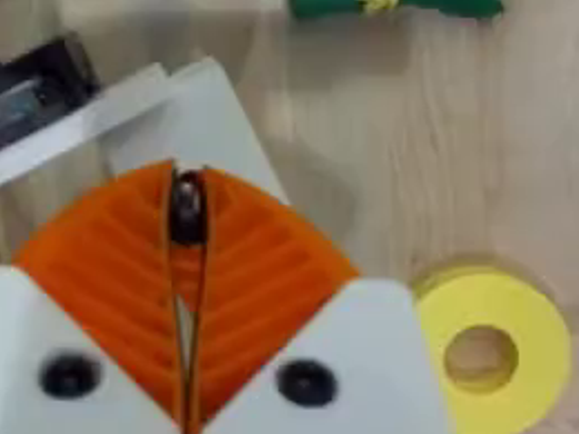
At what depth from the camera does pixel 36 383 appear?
134 millimetres

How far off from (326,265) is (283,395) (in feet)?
0.137

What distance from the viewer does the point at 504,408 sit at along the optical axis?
0.438m

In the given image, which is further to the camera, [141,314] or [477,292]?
[477,292]

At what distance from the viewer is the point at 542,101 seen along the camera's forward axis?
16.64 inches

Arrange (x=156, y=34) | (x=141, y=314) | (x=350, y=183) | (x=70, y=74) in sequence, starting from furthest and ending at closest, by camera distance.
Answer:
1. (x=350, y=183)
2. (x=156, y=34)
3. (x=70, y=74)
4. (x=141, y=314)

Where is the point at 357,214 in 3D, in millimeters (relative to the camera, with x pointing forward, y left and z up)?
(422, -33, 2)

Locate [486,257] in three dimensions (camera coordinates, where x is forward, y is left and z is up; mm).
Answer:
(436, -98, -20)

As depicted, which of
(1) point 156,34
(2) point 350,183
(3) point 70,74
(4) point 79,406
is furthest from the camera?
(2) point 350,183

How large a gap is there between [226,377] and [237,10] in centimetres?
27.9

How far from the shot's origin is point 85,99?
0.207 metres

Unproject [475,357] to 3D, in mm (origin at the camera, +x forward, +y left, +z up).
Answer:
(445, -93, -72)

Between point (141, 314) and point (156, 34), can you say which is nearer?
point (141, 314)

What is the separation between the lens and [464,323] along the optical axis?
42.5 centimetres

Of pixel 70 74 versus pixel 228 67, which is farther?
pixel 228 67

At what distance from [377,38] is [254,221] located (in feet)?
0.824

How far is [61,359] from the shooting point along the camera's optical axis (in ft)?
0.456

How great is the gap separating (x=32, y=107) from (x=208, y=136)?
0.048m

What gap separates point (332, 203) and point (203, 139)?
8.08 inches

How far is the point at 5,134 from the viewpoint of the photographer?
0.202m

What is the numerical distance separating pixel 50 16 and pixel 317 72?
133 millimetres

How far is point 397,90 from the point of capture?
1.347 feet

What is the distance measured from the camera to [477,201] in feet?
1.408
